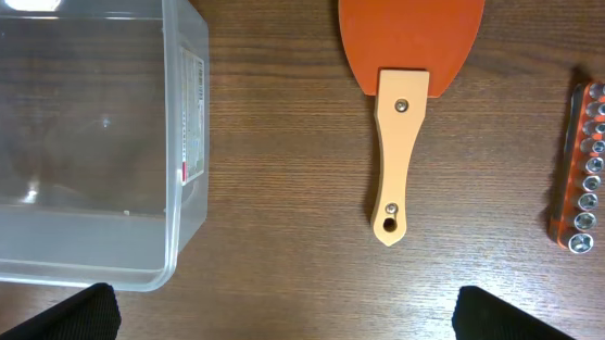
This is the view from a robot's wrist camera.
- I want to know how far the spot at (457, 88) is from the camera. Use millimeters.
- 269mm.
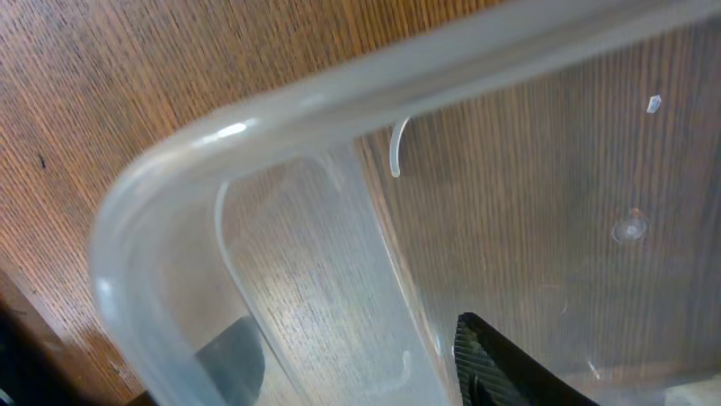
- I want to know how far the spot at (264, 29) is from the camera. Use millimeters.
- 119mm.
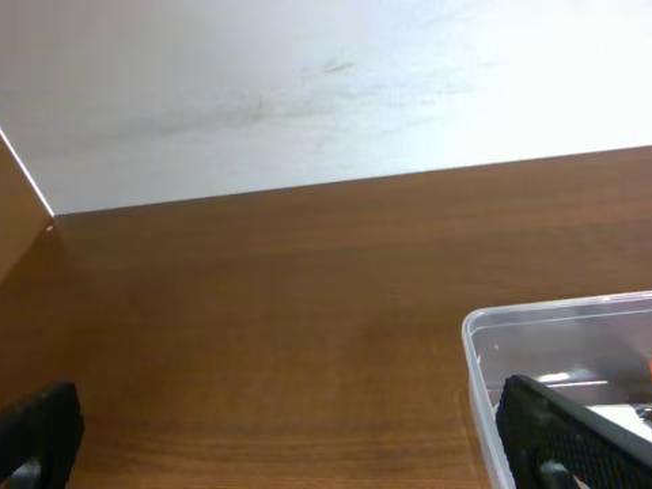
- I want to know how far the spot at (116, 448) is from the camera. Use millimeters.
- 397mm.
